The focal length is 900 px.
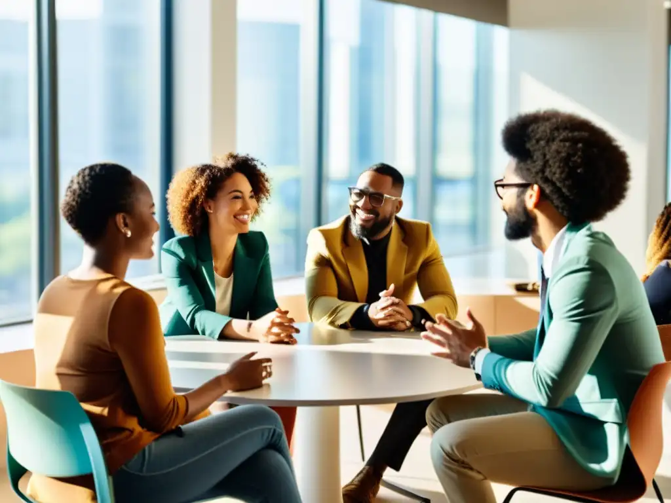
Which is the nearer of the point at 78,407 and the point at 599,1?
the point at 78,407

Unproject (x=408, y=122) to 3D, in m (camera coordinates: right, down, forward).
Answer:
(0.67, -1.19, 8.28)

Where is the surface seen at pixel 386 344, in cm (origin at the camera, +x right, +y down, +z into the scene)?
(18, 32, 315)

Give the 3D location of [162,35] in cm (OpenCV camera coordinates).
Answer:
(-104, -130, 541)

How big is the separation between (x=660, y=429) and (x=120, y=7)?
402 cm

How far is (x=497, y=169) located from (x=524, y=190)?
6.34 meters

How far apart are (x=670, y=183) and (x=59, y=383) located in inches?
265

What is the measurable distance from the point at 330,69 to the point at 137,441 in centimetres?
541

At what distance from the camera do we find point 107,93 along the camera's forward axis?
5164 millimetres

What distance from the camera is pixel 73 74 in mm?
4941

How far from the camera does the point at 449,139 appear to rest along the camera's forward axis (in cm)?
905

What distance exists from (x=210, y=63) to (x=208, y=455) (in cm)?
345

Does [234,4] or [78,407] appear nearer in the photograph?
[78,407]

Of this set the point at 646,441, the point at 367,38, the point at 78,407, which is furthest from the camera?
the point at 367,38

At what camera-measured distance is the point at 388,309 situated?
3447 mm

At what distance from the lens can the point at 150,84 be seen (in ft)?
17.8

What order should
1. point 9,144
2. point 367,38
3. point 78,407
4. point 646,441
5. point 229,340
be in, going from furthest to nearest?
point 367,38 > point 9,144 > point 229,340 > point 646,441 > point 78,407

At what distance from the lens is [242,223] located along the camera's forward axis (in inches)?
141

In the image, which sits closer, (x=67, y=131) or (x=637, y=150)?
(x=67, y=131)

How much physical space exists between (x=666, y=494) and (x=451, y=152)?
18.6 ft

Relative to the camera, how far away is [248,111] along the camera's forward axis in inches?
250

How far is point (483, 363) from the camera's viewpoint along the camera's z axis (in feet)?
7.85

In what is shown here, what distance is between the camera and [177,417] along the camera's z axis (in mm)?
2188
